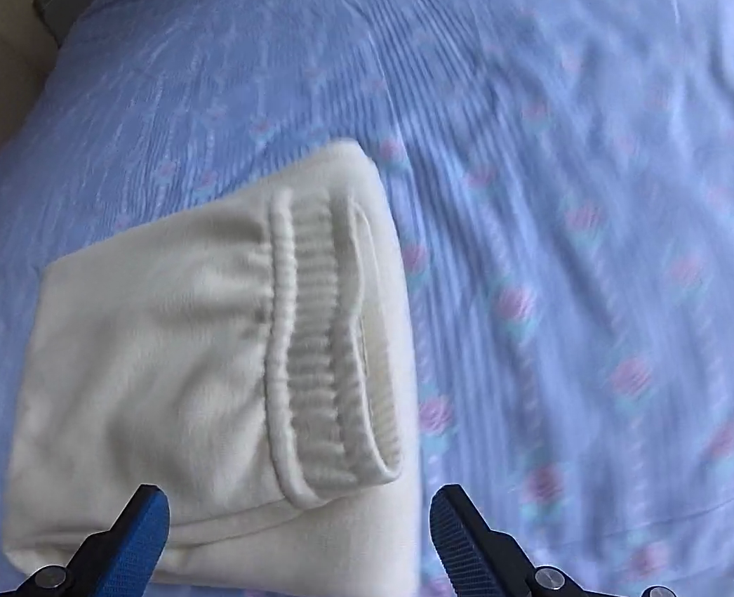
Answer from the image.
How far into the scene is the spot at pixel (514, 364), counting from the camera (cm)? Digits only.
19.7
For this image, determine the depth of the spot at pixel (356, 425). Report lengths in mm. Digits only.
173
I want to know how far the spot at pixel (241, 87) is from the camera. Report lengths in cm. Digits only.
39.1
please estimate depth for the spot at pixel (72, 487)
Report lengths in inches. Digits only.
8.6
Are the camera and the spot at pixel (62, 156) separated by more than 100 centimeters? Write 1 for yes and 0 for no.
0
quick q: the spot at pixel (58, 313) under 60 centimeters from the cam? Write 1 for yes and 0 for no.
1
